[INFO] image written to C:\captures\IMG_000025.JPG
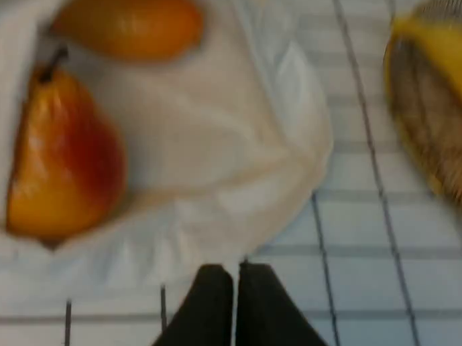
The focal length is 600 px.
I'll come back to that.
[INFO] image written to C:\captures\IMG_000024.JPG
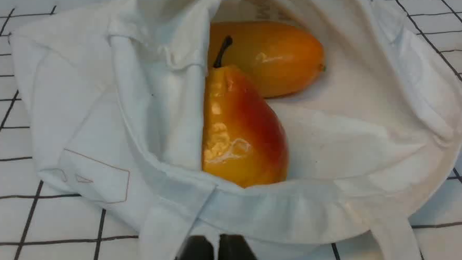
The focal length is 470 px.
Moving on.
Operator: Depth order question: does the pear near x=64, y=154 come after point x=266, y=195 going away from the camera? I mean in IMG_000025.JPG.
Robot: no
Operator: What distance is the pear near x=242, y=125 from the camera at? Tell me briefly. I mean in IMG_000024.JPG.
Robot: From the lens, the pear near x=242, y=125 is about 24 cm away.
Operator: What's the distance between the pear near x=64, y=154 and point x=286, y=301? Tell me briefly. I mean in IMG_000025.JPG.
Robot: The pear near x=64, y=154 and point x=286, y=301 sit about 16 cm from each other.
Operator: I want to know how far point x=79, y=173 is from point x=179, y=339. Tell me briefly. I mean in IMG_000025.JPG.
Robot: A straight line from point x=79, y=173 to point x=179, y=339 would be 17 cm long.
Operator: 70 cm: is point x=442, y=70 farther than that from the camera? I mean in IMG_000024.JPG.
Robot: no
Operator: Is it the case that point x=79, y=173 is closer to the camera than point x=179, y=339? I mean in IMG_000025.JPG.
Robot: no
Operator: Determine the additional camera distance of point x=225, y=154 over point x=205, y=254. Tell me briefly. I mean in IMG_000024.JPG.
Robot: Compared with point x=205, y=254, point x=225, y=154 is farther from the lens by 13 cm.
